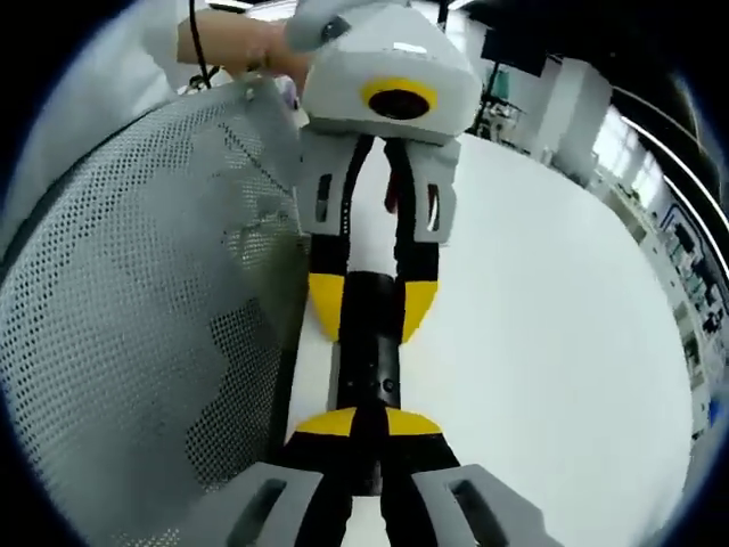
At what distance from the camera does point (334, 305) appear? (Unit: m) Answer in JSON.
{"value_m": 0.162}

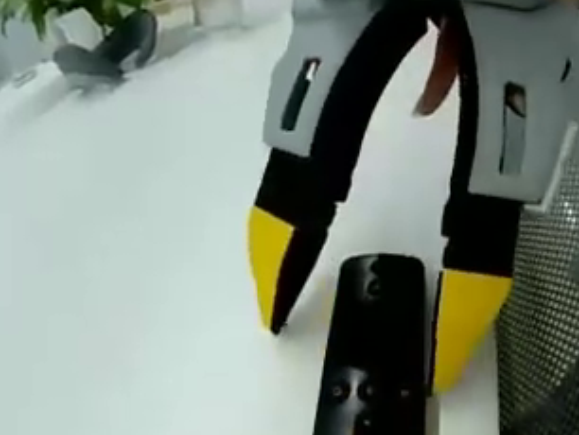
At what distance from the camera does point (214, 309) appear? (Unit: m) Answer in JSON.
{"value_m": 0.203}

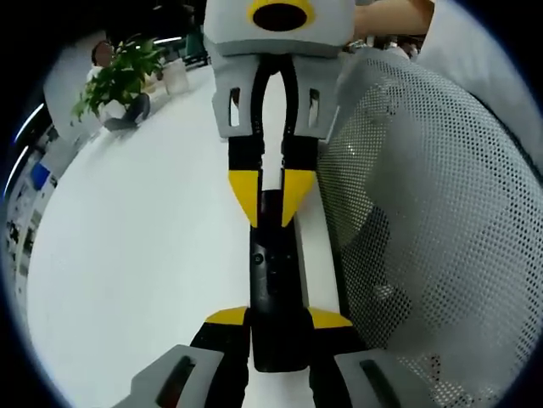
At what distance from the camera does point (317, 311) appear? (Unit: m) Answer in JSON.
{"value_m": 0.103}

